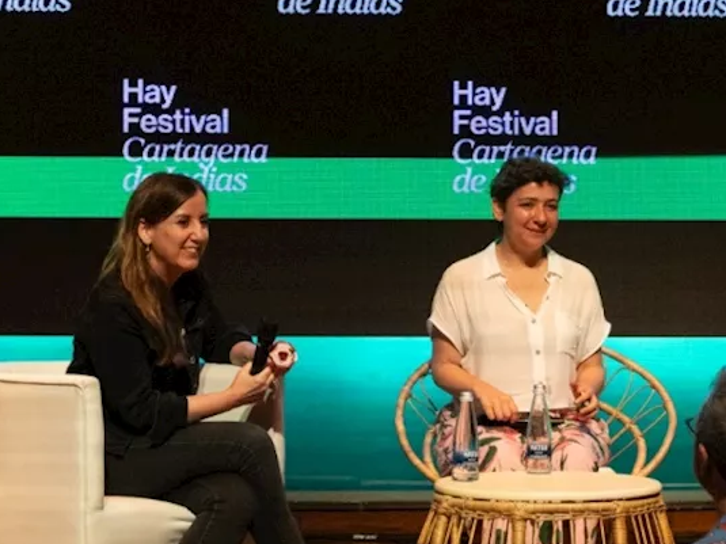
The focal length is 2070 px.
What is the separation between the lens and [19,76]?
6875mm

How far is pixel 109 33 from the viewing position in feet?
22.5

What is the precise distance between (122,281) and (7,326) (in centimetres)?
166

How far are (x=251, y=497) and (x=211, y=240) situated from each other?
66.2 inches

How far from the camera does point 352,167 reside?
685 centimetres

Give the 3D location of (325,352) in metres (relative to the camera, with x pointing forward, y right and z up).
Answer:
(7.64, -0.14, -0.29)

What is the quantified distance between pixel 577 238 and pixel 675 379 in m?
0.97

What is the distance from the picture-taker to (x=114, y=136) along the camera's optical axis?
22.6 ft

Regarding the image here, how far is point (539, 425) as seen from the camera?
16.8 feet

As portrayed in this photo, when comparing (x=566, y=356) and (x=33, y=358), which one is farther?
(x=33, y=358)

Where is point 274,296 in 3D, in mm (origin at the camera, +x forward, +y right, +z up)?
(6844, -289, -80)

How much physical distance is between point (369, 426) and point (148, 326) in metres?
2.46

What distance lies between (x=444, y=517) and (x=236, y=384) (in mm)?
758

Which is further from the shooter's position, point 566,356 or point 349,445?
point 349,445

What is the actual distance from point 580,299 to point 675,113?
3.82 feet

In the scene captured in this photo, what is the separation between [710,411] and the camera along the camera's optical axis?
2.90 m

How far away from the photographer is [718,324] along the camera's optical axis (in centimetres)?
681

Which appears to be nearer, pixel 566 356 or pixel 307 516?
pixel 566 356

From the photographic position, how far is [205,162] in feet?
22.5

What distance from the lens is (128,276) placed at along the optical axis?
534 centimetres

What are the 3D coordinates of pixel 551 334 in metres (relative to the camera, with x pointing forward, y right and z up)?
(5.80, 0.53, -0.18)
